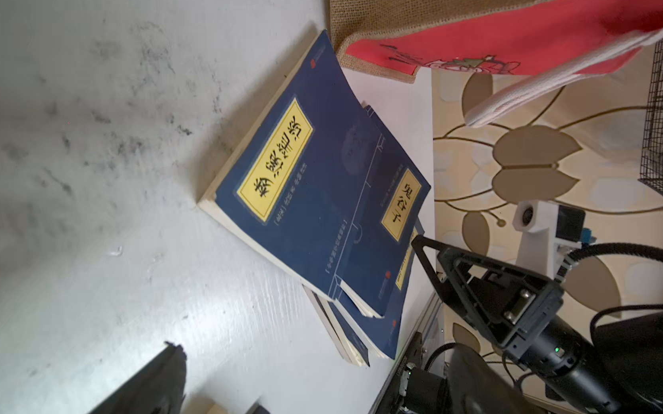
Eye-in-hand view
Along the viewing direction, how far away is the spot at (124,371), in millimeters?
131
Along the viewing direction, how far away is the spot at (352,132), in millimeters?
267
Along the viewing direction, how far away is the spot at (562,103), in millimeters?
512
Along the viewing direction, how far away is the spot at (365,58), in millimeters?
295
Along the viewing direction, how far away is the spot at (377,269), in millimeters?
263
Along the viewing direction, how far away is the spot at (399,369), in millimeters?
450
